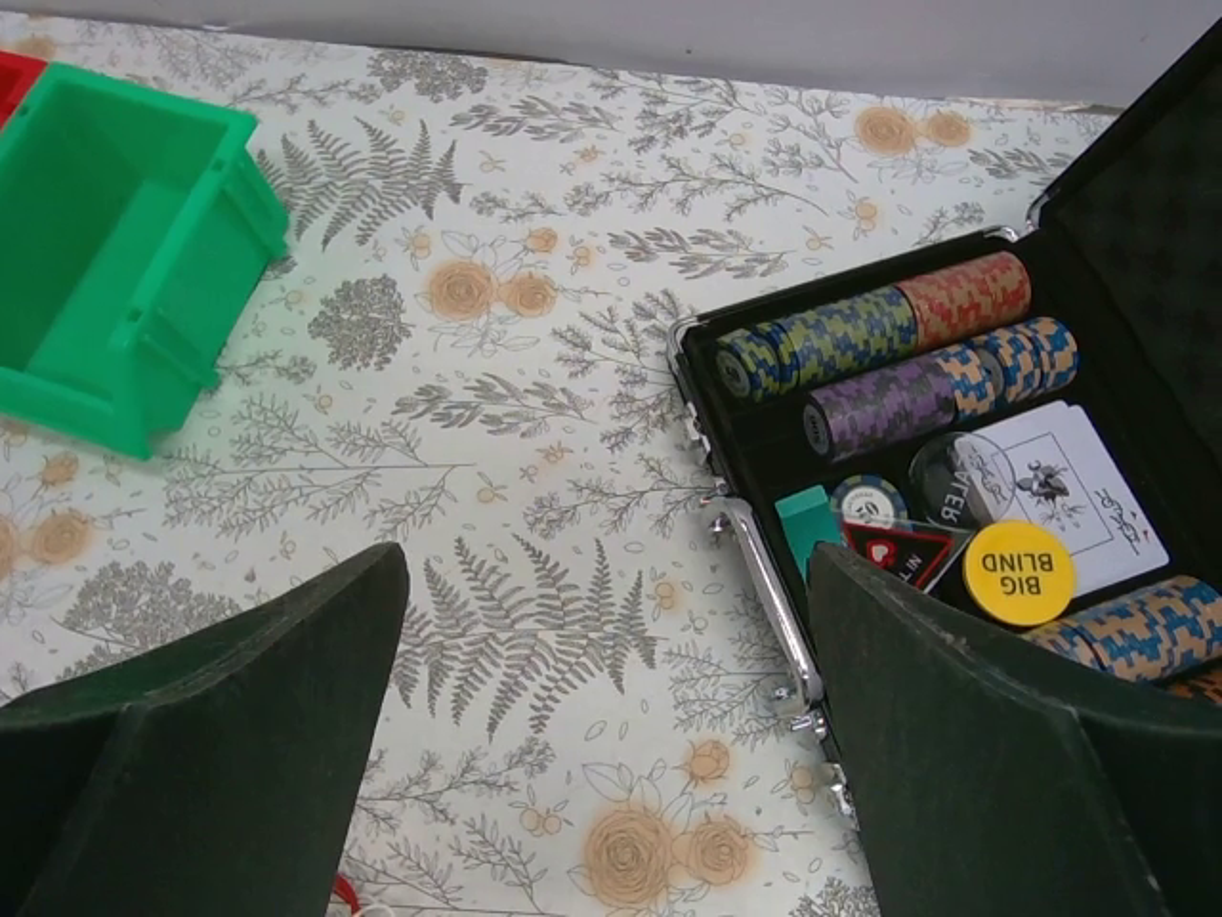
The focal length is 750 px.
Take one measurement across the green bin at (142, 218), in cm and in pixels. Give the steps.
Actual span ≈ 18.2 cm
Edge pixels: (78, 436), (168, 97)
Apparent span = √((168 − 78)² + (436 − 97)²) = 351 px
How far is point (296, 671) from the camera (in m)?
0.098
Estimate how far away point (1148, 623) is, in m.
0.332
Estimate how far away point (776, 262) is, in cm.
44.7
